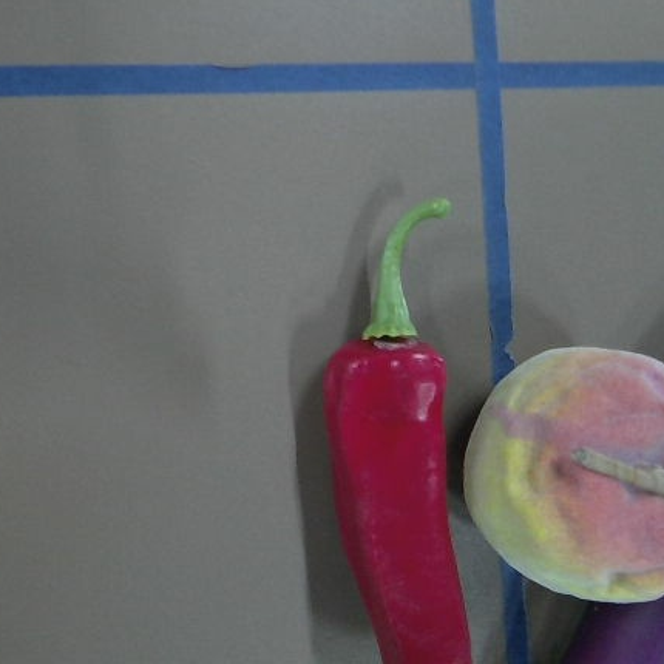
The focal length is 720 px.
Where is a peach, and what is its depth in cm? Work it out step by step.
Position in the image: (587, 536)
Opposite edges: (573, 595), (616, 351)
Apparent span = sqrt((616 - 573)^2 + (595 - 351)^2) = 248 px
True span ≈ 7.6 cm
Distance from the camera = focal length * true span / apparent span = 720 * 7.6 / 248 = 22.1 cm
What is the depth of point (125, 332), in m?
0.24
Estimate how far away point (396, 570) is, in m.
0.23
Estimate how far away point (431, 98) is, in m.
0.26
